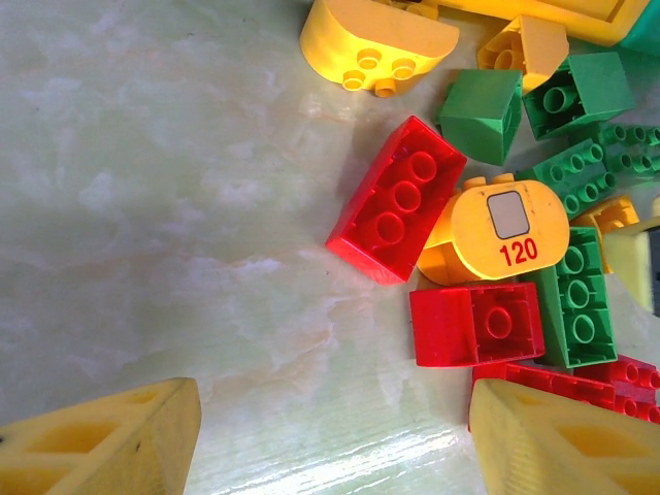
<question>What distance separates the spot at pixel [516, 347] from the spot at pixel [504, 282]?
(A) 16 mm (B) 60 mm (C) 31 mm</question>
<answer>(C) 31 mm</answer>
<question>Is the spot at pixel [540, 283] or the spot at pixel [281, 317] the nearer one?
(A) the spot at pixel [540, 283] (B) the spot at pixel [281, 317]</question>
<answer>(B) the spot at pixel [281, 317]</answer>
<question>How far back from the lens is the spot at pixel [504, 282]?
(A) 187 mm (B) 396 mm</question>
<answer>(A) 187 mm</answer>
